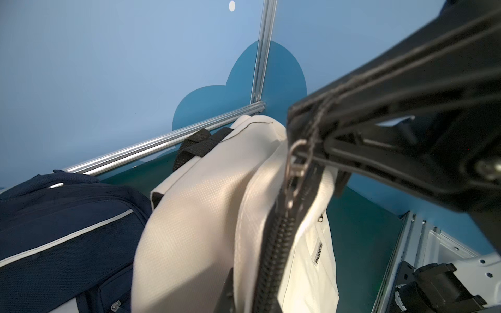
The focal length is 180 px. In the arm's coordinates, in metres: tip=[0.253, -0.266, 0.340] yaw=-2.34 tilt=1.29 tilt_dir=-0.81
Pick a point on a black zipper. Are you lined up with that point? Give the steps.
Black zipper: at (268, 284)
Spot straight below the gripper: (248, 260)
Error right in the picture ≈ 0.003 m
Error up in the picture ≈ -0.018 m
Picture right, in the arm's axes = (cos(yaw), sin(yaw)) = (cos(-2.34), sin(-2.34)) = (-0.696, -0.718)
Picture up, in the arm's axes = (-sin(yaw), cos(yaw)) = (0.718, -0.696)
Move = error right · picture right + error up · picture up = 0.003 · (-0.696, -0.718) + (-0.018) · (0.718, -0.696) = (-0.015, 0.010) m
New position = tip + move = (0.253, -0.266) + (-0.015, 0.010) = (0.238, -0.256) m
Length of the move = √((-0.015)² + 0.010²) = 0.018 m
Lined up (within 0.02 m)? 0.018 < 0.02, so yes
